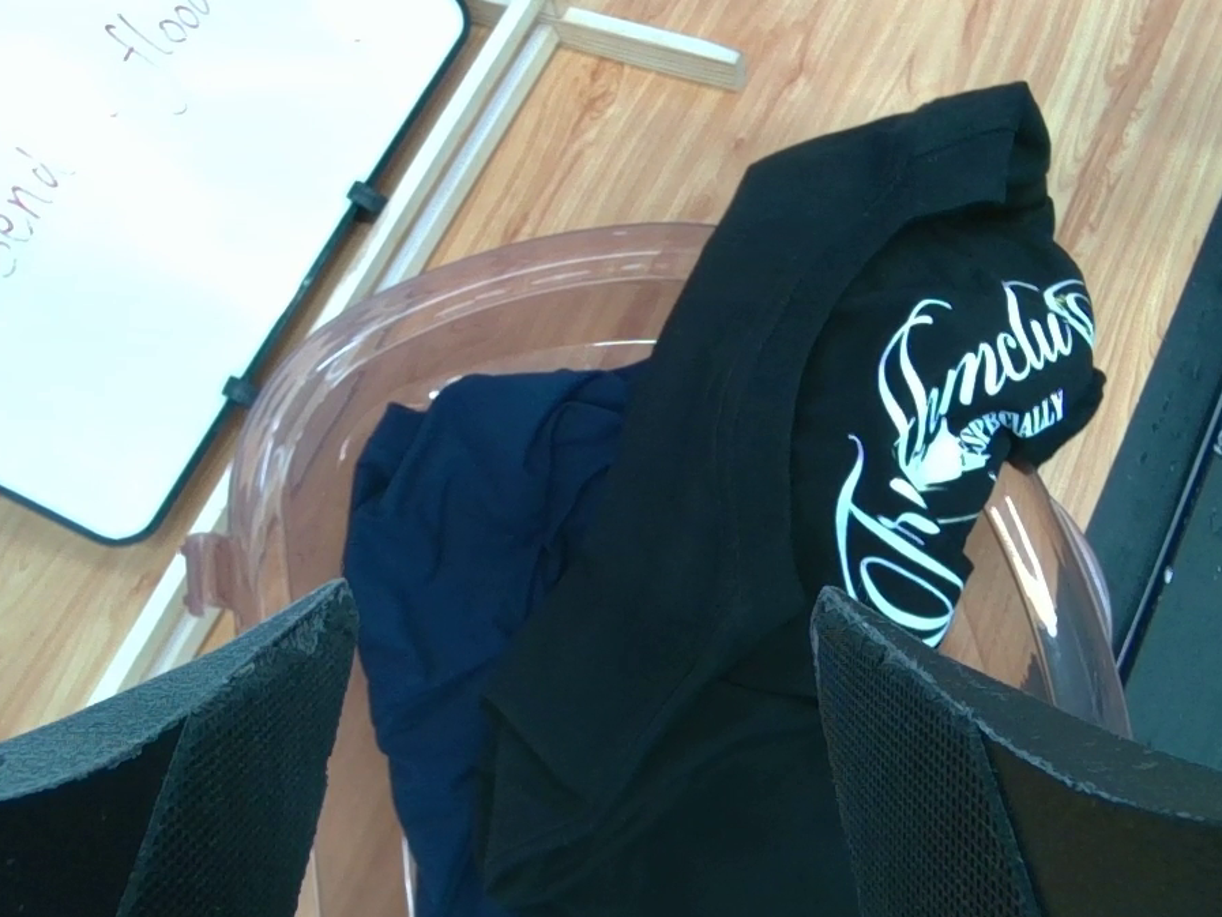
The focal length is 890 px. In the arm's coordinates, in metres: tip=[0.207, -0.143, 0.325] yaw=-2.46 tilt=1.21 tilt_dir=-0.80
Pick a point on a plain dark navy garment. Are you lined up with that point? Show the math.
Plain dark navy garment: pixel (459, 533)
Spot straight below the gripper: (700, 713)
Error right in the image ≈ -0.131 m
Error up in the image ≈ 0.100 m
Image right, in the arm's axes = (cos(yaw), sin(yaw)) = (cos(-2.46), sin(-2.46)) = (-0.777, -0.630)
Image up, in the arm's axes = (-sin(yaw), cos(yaw)) = (0.630, -0.777)
Move = error right · image right + error up · image up = -0.131 · (-0.777, -0.630) + 0.100 · (0.630, -0.777) = (0.165, 0.005) m
Goal = tip + move = (0.207, -0.143) + (0.165, 0.005) = (0.372, -0.138) m
Distance to move = √(0.165² + 0.005²) = 0.165 m
Lined up (within 0.02 m)? 0.165 ≥ 0.02, so no
